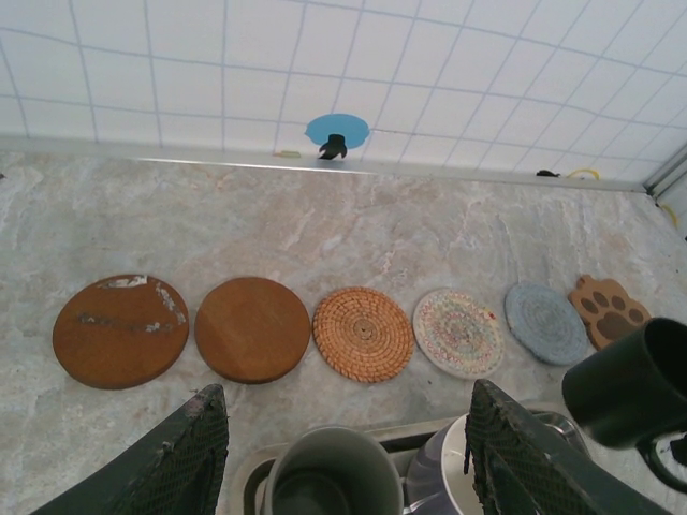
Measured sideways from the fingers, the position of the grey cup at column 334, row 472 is 8 mm left.
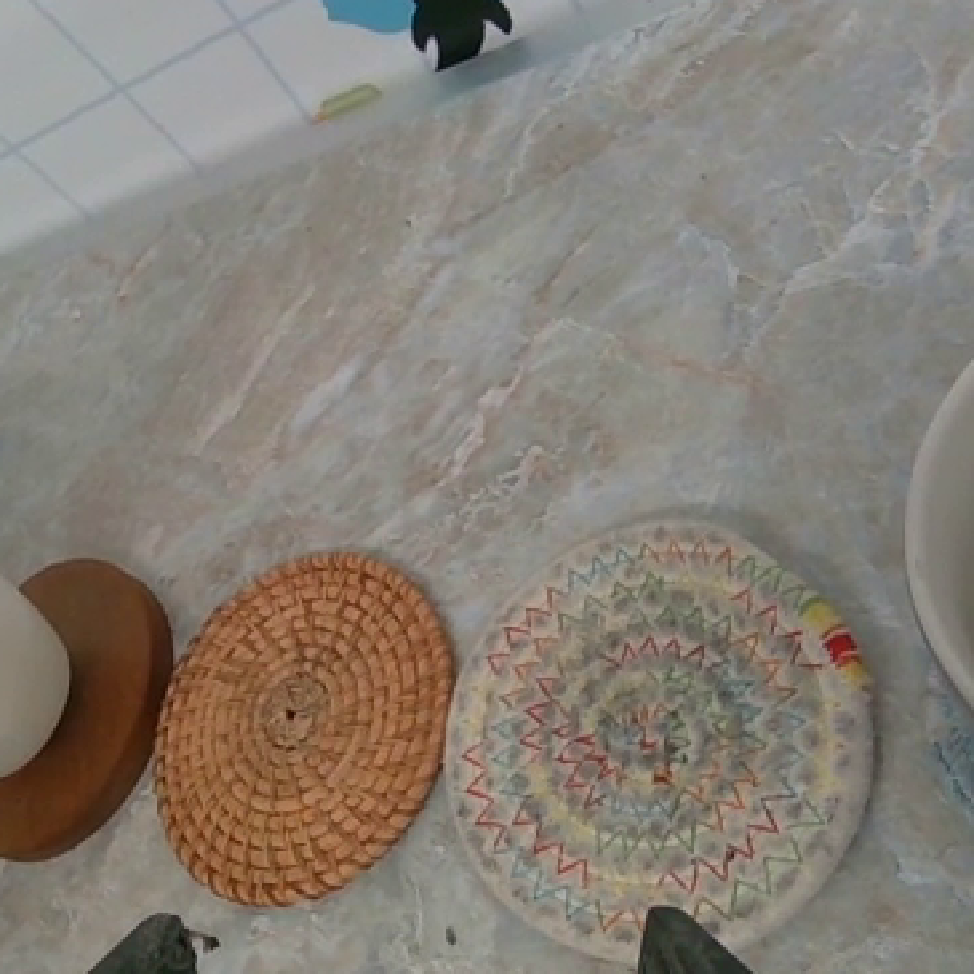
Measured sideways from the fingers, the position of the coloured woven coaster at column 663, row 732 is 60 mm right.
